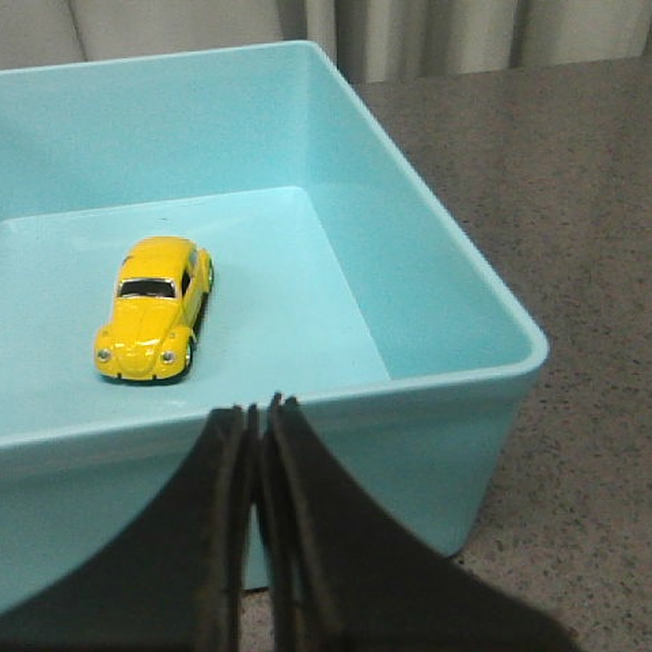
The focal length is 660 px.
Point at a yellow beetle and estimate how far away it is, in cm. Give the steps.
Position in the image: (146, 342)
Edges: (115, 299), (197, 321)
Apparent size = √((197 − 115)² + (321 − 299)²) = 85 px
Real size ≈ 4.4 cm
Distance from the camera = focal length × real size ÷ apparent size = 660 × 4.4 ÷ 85 = 34.2 cm
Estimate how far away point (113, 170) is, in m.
0.458
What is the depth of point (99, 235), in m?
0.447
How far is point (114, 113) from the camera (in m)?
0.435
